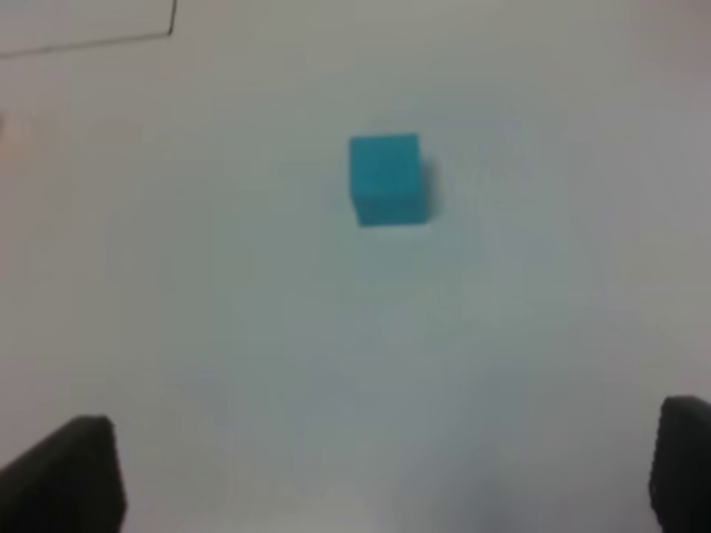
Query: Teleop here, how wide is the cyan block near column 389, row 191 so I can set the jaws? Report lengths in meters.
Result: around 0.037 meters
